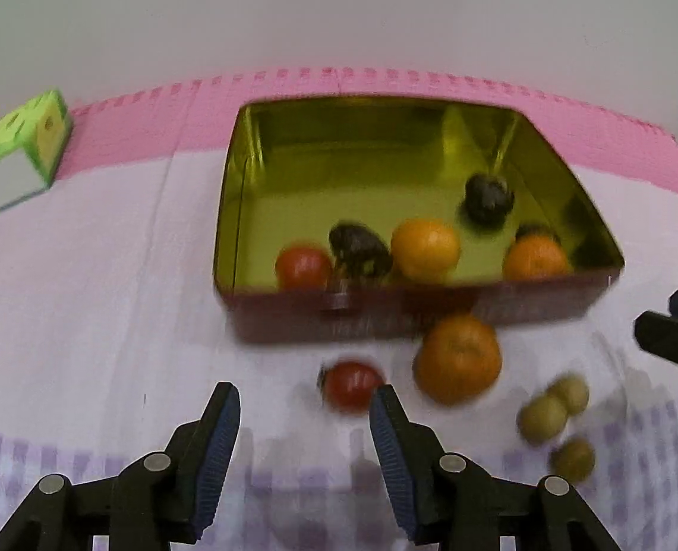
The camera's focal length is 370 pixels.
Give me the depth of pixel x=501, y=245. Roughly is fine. 24 cm
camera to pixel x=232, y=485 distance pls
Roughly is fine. 14 cm
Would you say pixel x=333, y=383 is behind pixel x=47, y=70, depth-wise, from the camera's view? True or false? false
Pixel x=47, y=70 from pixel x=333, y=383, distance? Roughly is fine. 51 cm
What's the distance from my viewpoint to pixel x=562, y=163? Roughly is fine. 22 cm
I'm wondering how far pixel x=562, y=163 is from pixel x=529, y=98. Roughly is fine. 22 cm
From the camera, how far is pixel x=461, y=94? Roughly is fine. 36 cm
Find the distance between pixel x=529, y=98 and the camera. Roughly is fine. 37 cm
